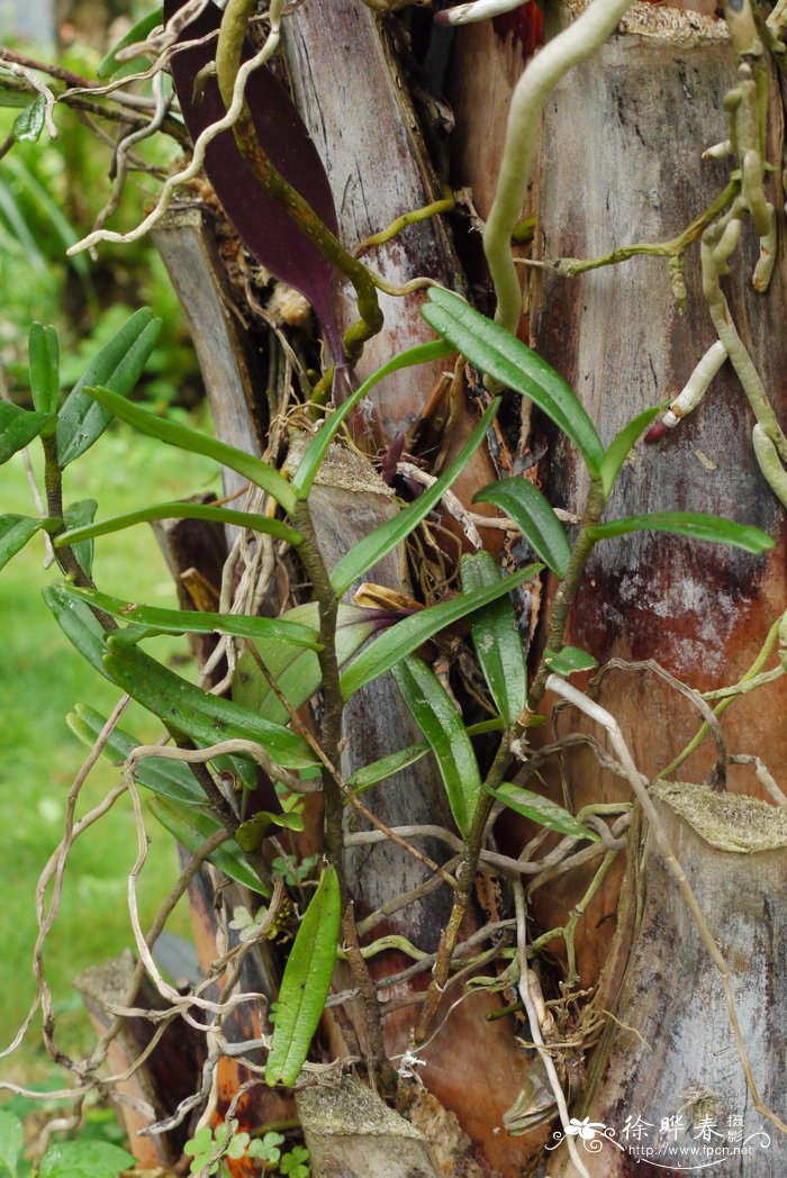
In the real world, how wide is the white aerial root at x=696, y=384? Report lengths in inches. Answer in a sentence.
The span of the white aerial root at x=696, y=384 from edge to edge is 0.3 in.
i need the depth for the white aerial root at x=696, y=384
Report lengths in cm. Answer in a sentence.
Looking through the camera, the white aerial root at x=696, y=384 is about 51.1 cm away.
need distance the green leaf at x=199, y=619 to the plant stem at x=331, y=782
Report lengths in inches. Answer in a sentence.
The actual distance between the green leaf at x=199, y=619 and the plant stem at x=331, y=782 is close to 3.2 in.
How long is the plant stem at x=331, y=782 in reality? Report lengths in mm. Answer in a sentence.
In the real world, the longest dimension of the plant stem at x=331, y=782 is about 194 mm.
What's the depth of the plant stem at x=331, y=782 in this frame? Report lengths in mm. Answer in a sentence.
From the viewpoint of this photo, the plant stem at x=331, y=782 is 517 mm away.
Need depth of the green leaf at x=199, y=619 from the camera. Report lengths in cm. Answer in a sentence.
The z-distance from the camera to the green leaf at x=199, y=619 is 46.9 cm.
